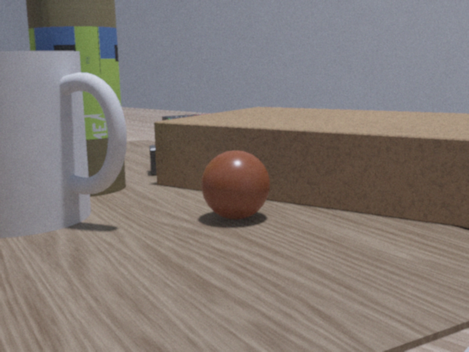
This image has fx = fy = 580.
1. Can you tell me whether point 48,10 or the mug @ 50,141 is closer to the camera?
the mug @ 50,141
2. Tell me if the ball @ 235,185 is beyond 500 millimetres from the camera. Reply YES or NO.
NO
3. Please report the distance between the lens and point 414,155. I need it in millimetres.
320 millimetres
